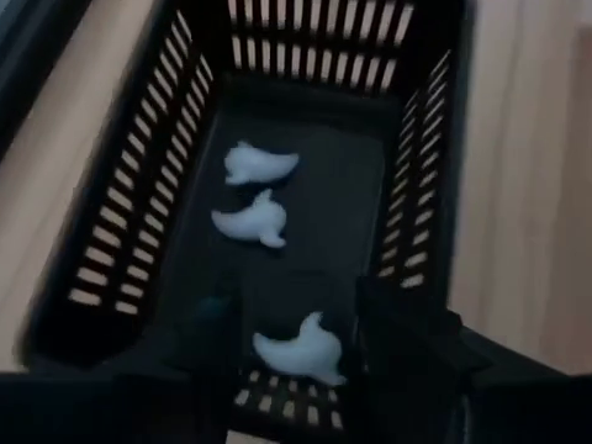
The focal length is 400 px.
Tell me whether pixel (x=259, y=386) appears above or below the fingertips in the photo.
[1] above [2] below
2
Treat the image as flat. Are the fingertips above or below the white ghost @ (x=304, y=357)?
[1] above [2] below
1
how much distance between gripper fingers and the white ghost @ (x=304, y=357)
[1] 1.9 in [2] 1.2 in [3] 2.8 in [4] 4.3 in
1
